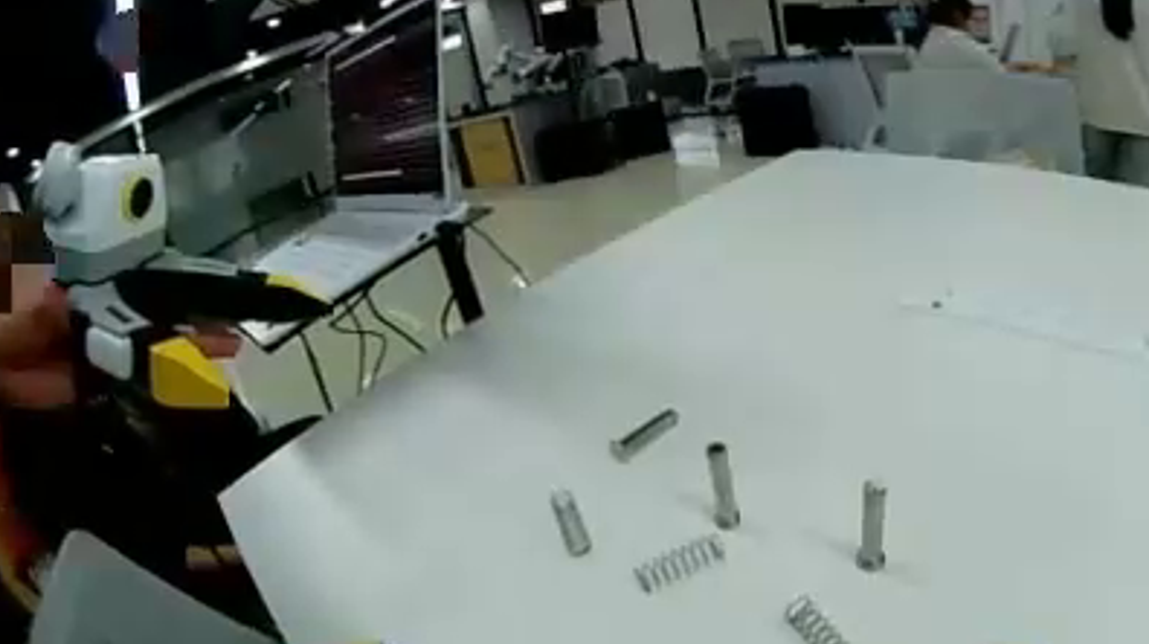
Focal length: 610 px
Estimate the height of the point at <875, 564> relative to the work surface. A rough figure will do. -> around 0cm
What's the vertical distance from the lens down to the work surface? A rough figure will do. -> around 27cm
